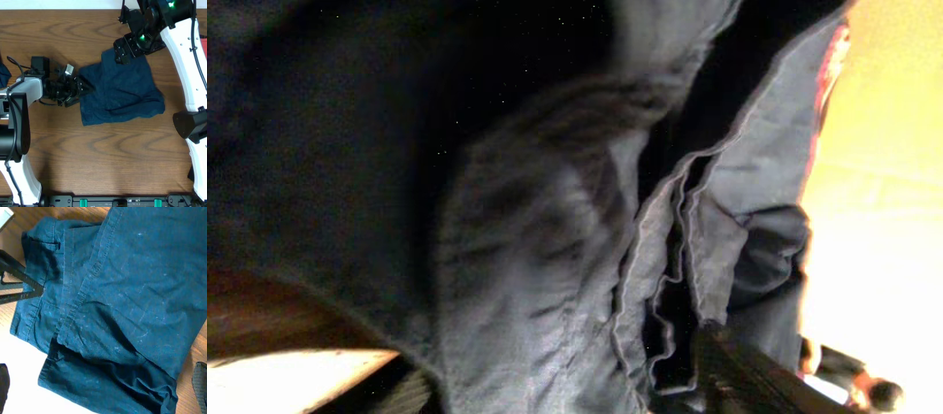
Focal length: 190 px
### What's the range from the camera to the cloth at (x=148, y=282)? No need to be exact.
272 mm

### left/right distance from the fingertips to the cloth at (x=148, y=282)
No need to be exact.
right 69 mm

